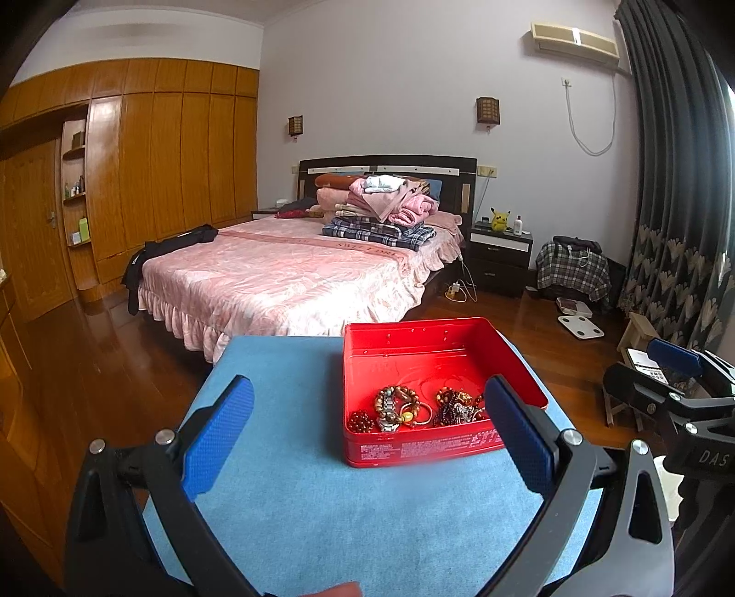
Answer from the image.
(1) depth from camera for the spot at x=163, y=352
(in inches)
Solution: around 54.3 in
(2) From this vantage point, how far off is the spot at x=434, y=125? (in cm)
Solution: around 214.5 cm
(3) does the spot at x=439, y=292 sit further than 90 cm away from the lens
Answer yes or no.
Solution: yes
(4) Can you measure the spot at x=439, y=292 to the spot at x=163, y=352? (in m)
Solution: around 1.904 m
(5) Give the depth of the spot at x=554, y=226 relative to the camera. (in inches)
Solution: around 77.3 in
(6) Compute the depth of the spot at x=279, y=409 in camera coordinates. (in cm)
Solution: around 36.7 cm
